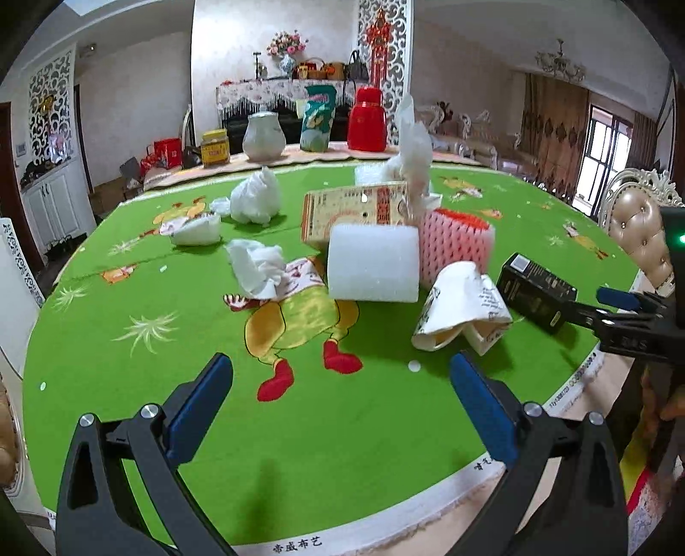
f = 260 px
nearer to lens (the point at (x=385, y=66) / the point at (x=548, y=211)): the point at (x=548, y=211)
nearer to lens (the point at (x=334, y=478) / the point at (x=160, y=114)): the point at (x=334, y=478)
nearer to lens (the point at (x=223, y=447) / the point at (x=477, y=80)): the point at (x=223, y=447)
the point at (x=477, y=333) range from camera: 6.3 in
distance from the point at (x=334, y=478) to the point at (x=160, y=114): 150.0 in
